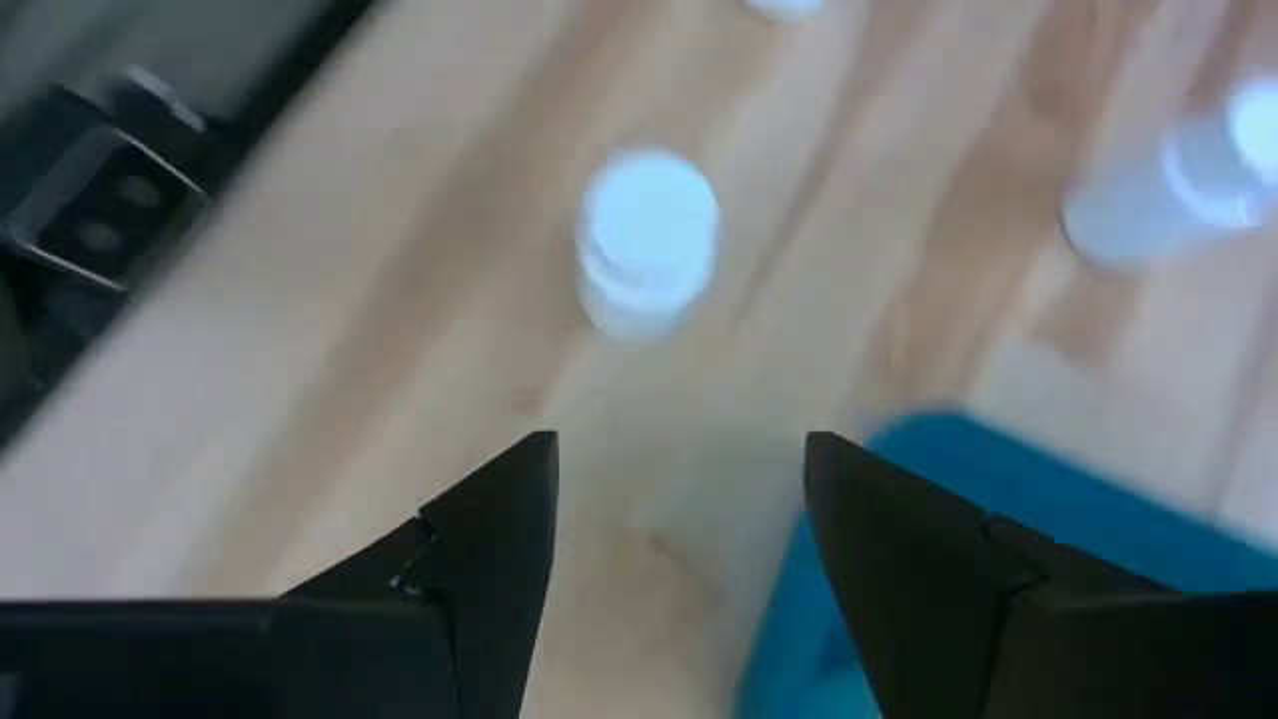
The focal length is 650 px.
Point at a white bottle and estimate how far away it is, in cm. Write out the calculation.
Pixel: (1191, 192)
Endpoints: (1160, 137), (1222, 238)
Span in pixels = sqrt((1222 - 1160)**2 + (238 - 137)**2) = 119 px
Real span ~ 4.2 cm
Depth = focal length * real span / span in pixels = 650 * 4.2 / 119 = 22.9 cm
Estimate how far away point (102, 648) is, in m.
0.034
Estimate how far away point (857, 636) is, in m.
0.090
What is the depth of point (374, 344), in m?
0.230
